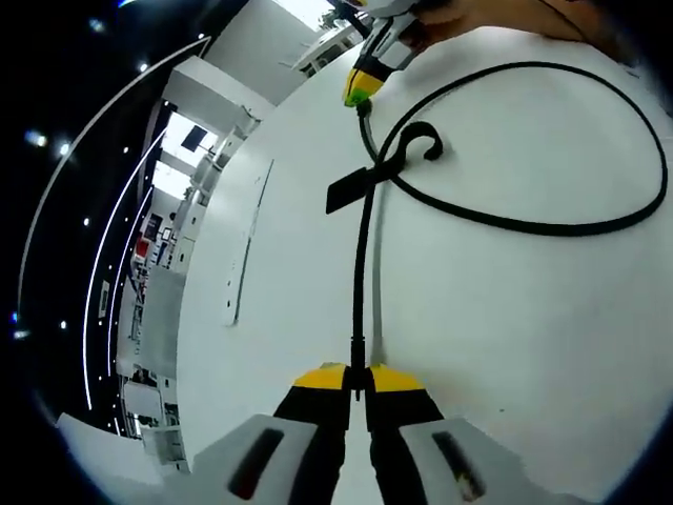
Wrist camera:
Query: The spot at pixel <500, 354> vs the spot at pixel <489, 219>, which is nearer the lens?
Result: Pretty sure it's the spot at pixel <500, 354>.
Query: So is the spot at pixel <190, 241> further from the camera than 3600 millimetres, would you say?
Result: no
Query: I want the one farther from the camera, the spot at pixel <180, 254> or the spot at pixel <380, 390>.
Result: The spot at pixel <180, 254>, by depth.
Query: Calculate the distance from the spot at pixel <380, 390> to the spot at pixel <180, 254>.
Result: It's about 2263 millimetres.
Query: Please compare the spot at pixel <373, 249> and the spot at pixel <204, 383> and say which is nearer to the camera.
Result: The spot at pixel <373, 249> is closest.
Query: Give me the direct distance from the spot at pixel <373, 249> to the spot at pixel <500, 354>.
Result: Around 101 millimetres, point to point.
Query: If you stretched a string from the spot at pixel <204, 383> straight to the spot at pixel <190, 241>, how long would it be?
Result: My estimate is 1978 millimetres.
